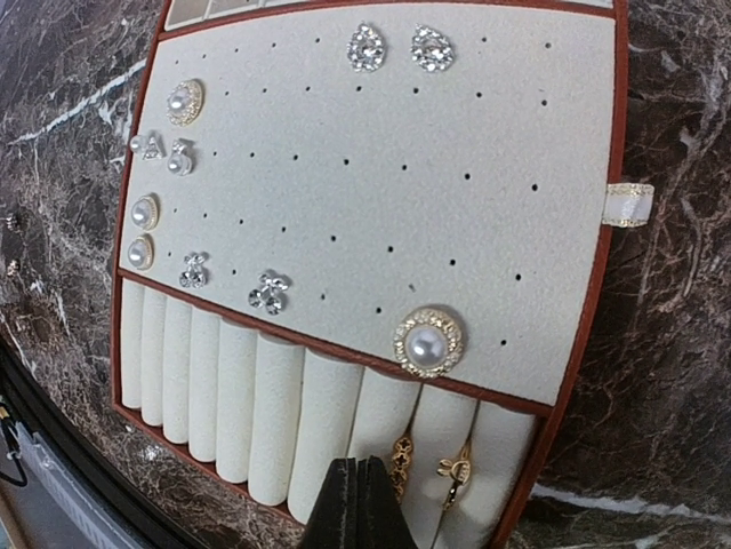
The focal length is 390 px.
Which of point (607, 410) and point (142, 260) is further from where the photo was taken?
point (142, 260)

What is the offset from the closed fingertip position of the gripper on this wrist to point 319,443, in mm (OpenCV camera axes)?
(-10, -7, 4)

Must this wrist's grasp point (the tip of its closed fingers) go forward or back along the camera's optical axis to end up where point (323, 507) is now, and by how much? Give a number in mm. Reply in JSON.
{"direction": "back", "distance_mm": 24}

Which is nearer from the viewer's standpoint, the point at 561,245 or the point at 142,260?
the point at 561,245

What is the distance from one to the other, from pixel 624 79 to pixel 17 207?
1.206 feet

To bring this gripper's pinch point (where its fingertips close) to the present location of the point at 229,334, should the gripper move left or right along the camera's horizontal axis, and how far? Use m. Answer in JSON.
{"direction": "left", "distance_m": 0.036}

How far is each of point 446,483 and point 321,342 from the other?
4.7 centimetres

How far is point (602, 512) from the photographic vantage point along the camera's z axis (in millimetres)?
88

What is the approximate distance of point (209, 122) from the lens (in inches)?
4.22

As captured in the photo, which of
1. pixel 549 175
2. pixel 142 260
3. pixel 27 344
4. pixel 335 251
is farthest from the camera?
pixel 27 344

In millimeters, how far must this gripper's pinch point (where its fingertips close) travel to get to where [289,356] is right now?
36

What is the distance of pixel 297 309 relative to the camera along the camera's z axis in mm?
98

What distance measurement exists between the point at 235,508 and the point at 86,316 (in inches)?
5.19

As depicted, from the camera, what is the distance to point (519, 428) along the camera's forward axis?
77mm

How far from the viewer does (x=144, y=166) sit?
12.1cm

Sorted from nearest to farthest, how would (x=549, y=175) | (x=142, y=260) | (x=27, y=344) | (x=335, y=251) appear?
(x=549, y=175) → (x=335, y=251) → (x=142, y=260) → (x=27, y=344)

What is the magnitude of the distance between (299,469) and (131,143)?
0.396 feet

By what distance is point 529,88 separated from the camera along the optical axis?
0.233 ft

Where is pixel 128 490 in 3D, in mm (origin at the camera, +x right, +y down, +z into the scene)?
(-137, 130, 186)

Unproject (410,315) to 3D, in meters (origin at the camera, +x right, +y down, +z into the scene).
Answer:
(0.012, 0.009, 0.084)

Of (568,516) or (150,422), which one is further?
(150,422)

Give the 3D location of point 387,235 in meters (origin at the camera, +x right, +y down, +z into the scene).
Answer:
(0.007, -0.009, 0.087)

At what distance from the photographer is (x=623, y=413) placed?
86mm

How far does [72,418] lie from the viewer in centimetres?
20.7

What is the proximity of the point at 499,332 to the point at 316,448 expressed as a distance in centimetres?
5.7

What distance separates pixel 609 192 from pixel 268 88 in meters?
0.088

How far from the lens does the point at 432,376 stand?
0.083 metres
